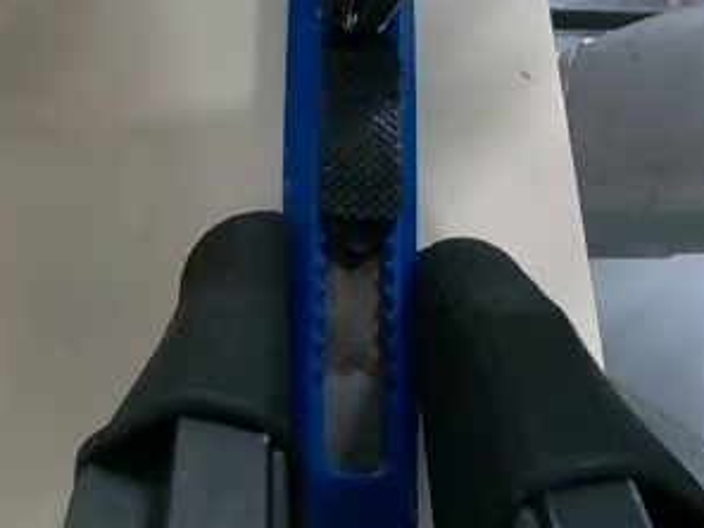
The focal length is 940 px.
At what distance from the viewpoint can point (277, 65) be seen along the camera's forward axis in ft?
0.40

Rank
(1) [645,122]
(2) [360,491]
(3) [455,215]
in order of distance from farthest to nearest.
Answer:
1. (1) [645,122]
2. (3) [455,215]
3. (2) [360,491]

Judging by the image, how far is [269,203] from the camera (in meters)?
0.12

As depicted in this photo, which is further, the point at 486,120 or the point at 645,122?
the point at 645,122

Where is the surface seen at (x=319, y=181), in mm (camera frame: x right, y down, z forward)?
(-4, -9, 102)

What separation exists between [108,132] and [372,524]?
0.191 ft

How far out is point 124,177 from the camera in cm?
11.4

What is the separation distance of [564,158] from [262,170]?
0.132 feet

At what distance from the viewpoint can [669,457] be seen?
2.62 inches

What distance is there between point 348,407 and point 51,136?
0.05 metres

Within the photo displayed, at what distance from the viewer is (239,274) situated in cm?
8.6

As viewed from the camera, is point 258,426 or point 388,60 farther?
point 388,60

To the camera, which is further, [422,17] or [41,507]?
[422,17]

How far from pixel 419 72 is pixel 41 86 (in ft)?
0.16

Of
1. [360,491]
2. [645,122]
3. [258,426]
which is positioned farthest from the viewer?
[645,122]

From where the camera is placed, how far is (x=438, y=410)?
0.08 m

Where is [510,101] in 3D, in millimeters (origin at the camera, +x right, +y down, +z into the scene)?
(21, -22, 127)

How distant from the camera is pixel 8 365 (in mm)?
105

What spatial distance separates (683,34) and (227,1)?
0.23m

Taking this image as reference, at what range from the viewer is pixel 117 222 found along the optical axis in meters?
0.11

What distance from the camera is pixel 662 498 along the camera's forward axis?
0.211 ft

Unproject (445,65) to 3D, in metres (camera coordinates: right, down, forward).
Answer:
(0.012, -0.027, 0.127)

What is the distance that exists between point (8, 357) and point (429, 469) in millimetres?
51
